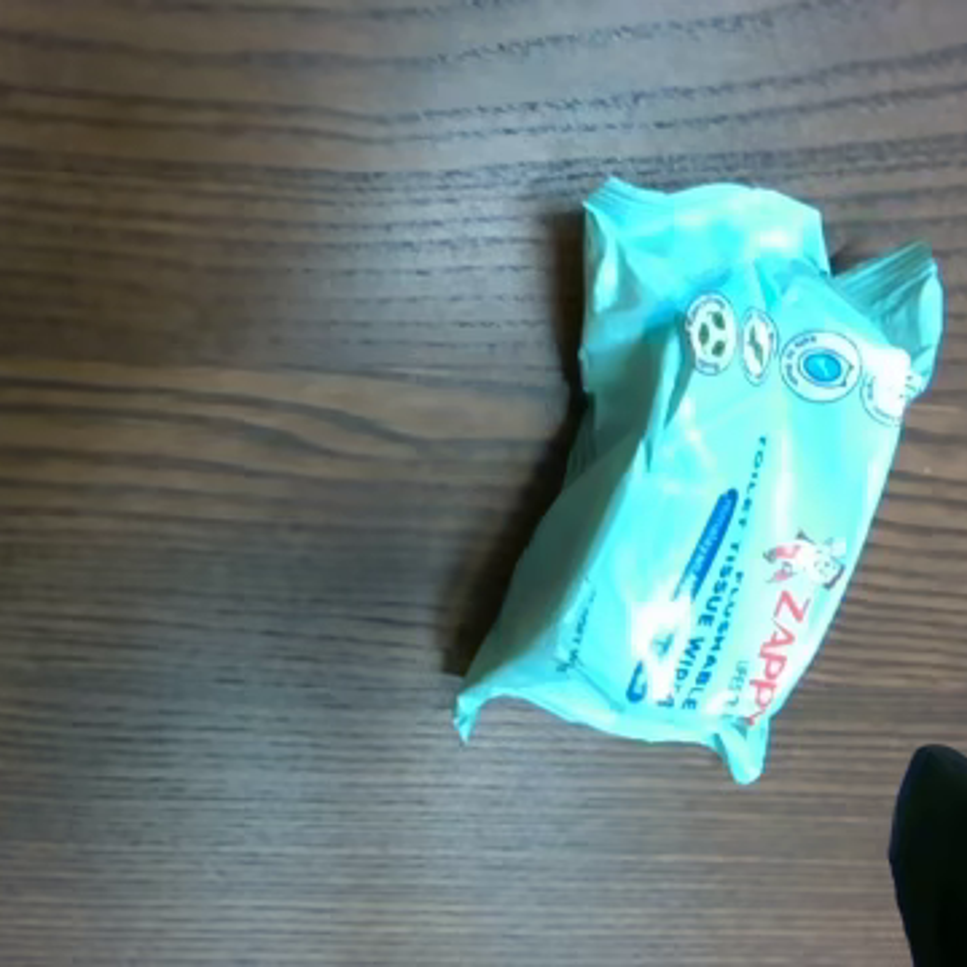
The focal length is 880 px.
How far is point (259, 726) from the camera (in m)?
0.210
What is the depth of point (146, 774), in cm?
21.2
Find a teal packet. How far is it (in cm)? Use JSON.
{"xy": [758, 358], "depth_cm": 15.9}
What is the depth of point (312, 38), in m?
0.167
